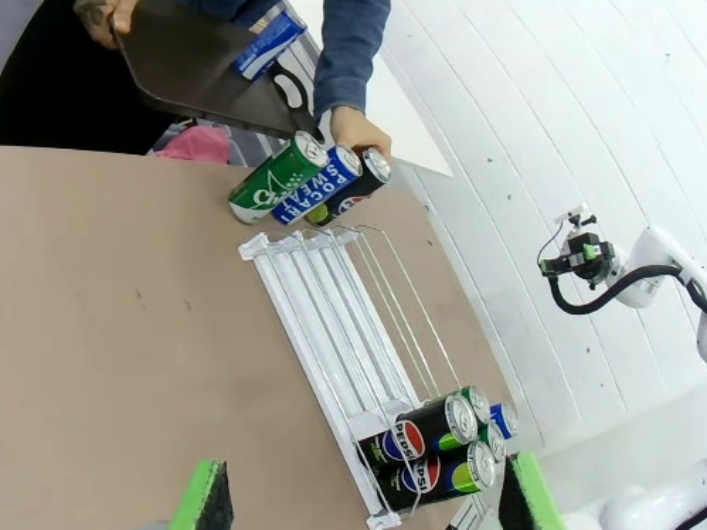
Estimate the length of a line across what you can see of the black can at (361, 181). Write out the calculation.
Actual size ≈ 13.9 cm
Endpoints: (322, 226), (384, 157)
Size in the image = √((384 - 322)² + (226 - 157)²) = 93 px
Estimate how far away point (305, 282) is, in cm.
67.1
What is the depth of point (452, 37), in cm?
183.8
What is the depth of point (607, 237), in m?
1.620
